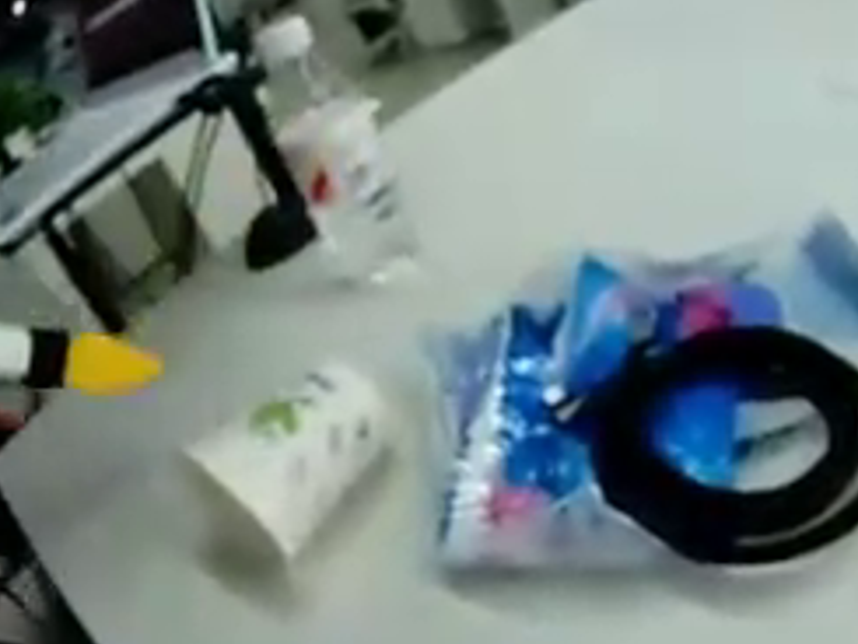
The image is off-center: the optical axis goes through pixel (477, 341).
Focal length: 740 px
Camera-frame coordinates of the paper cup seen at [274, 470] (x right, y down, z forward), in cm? [-9.1, 4.1, 28.1]
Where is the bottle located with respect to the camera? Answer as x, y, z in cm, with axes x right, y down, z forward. [-10.4, -14.3, 40.7]
